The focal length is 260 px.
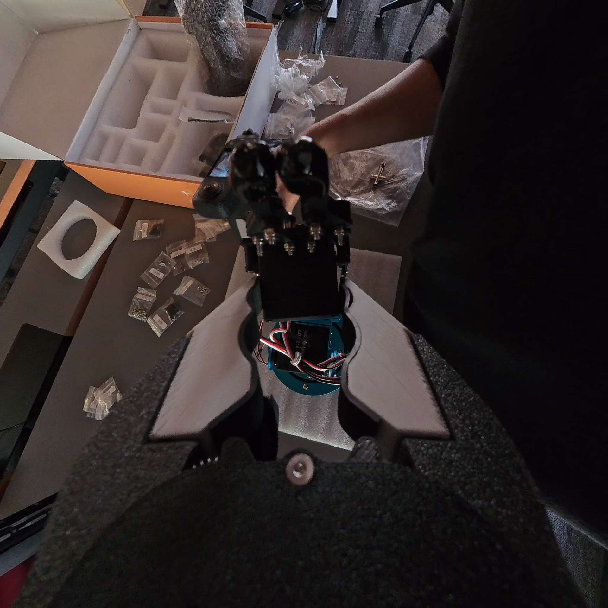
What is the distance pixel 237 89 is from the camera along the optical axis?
0.492m

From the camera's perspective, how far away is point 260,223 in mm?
97

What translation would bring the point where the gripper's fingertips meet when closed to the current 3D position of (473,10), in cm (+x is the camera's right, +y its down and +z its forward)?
(11.0, -17.7, 1.3)

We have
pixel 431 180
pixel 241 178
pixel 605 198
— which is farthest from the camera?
pixel 431 180

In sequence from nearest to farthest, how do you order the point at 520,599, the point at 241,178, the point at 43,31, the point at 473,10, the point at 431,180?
1. the point at 520,599
2. the point at 241,178
3. the point at 473,10
4. the point at 431,180
5. the point at 43,31

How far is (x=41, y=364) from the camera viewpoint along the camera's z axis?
46.0 centimetres

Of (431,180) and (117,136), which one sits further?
(117,136)

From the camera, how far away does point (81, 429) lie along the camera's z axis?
42.8 centimetres

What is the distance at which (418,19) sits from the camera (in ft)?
6.022

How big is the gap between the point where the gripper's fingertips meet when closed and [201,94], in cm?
50.5

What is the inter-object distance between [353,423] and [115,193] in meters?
0.642

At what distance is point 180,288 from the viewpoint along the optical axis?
455 millimetres

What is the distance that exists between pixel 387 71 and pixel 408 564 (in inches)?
27.55

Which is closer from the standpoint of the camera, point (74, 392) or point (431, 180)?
point (431, 180)

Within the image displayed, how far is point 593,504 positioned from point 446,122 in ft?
0.974

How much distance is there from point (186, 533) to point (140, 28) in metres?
0.808

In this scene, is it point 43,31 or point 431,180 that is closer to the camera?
point 431,180

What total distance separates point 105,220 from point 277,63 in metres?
0.443

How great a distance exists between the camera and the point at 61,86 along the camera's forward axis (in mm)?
504

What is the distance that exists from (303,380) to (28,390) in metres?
0.504

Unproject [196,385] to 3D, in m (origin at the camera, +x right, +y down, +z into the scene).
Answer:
(-0.031, 0.023, 0.073)

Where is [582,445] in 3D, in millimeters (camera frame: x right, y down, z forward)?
(180, 92, 165)

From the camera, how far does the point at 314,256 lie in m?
0.124

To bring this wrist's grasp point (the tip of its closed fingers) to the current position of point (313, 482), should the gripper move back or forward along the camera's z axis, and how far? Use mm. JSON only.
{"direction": "back", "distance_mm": 102}

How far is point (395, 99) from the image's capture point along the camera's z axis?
0.307m

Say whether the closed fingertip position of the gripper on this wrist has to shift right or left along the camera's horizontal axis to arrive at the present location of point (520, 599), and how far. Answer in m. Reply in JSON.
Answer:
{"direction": "right", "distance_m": 0.032}

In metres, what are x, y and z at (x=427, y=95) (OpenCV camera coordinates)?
(0.145, -0.246, 0.300)
